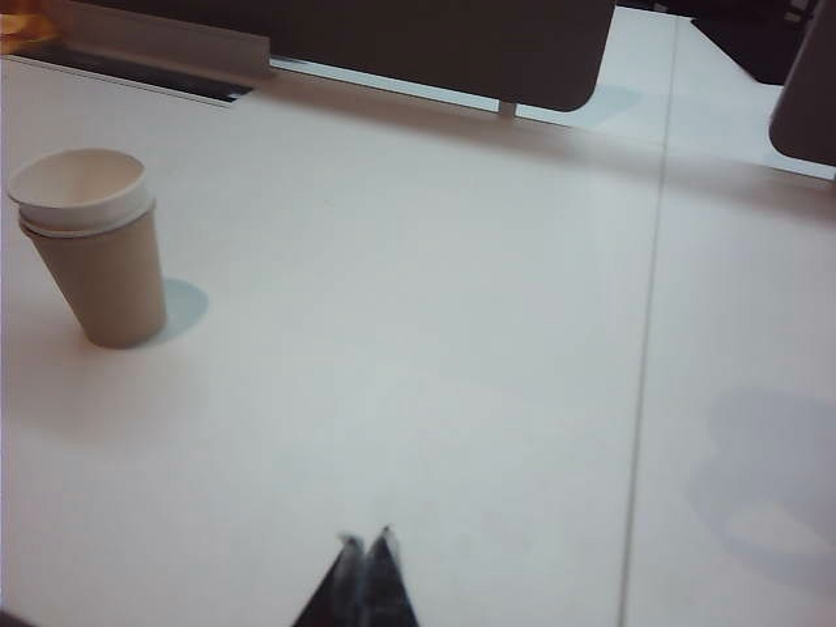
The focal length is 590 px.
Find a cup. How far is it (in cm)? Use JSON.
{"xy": [114, 301], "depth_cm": 37.8}
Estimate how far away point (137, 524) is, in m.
0.309
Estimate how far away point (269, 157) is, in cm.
63.7
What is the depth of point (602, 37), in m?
0.675
